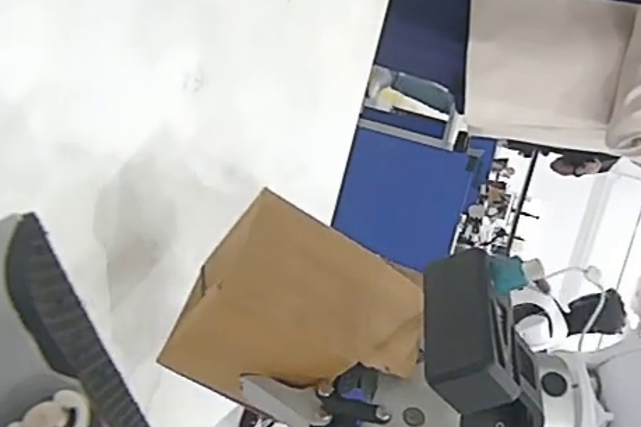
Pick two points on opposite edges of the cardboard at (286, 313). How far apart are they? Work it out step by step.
Physical span ≈ 12.3 cm
Edge pixels: (201, 271), (408, 375)
Span in pixels = √((408 − 201)² + (375 − 271)²) = 232 px
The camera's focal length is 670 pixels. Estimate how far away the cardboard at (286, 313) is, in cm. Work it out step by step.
Depth = focal length × physical span ÷ span in pixels = 670 × 12.3 ÷ 232 = 35.5 cm
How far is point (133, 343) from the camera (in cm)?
39.3
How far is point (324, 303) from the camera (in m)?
0.36
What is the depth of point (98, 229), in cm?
32.2
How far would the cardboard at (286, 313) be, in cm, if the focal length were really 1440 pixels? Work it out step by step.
Depth = focal length × physical span ÷ span in pixels = 1440 × 12.3 ÷ 232 = 76.3 cm
